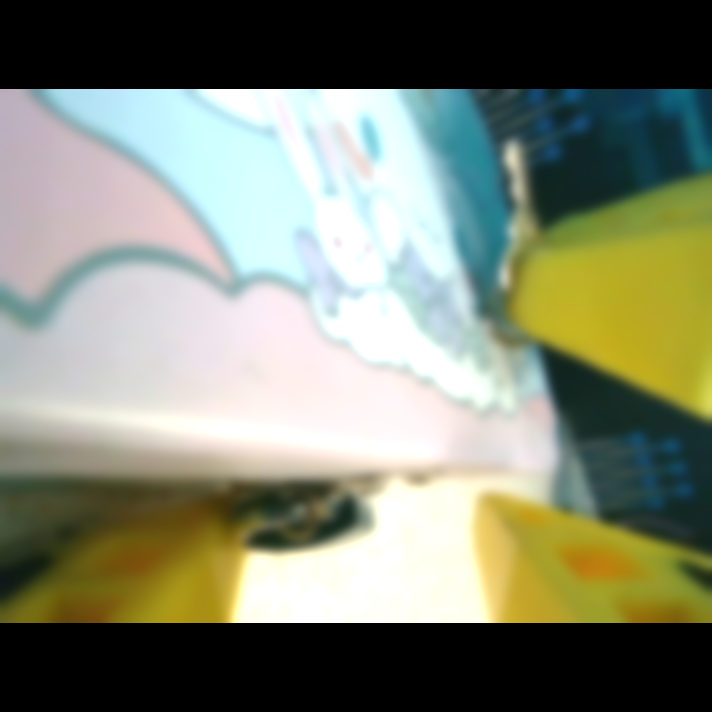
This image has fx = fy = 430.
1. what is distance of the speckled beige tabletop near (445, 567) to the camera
In camera coordinates, the speckled beige tabletop near (445, 567) has a depth of 212 mm.
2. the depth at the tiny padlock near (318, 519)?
The tiny padlock near (318, 519) appears at a camera distance of 83 mm.
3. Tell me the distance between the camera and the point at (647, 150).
The distance between the camera and the point at (647, 150) comes out to 530 mm.
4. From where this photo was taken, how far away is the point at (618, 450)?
Seen from the camera, the point at (618, 450) lies at a depth of 654 mm.
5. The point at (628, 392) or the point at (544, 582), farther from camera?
Ranking the point at (628, 392) and the point at (544, 582) by depth, the farther comes out as the point at (628, 392).
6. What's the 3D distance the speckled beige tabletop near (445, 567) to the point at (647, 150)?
The Euclidean distance from the speckled beige tabletop near (445, 567) to the point at (647, 150) measures 573 mm.
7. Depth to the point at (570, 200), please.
As far as I can tell, the point at (570, 200) is 581 mm from the camera.
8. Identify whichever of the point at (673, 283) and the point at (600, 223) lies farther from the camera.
Of the point at (673, 283) and the point at (600, 223), the one farther from the camera is the point at (600, 223).
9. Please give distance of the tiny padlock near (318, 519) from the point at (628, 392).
The direct distance between the tiny padlock near (318, 519) and the point at (628, 392) works out to 673 mm.
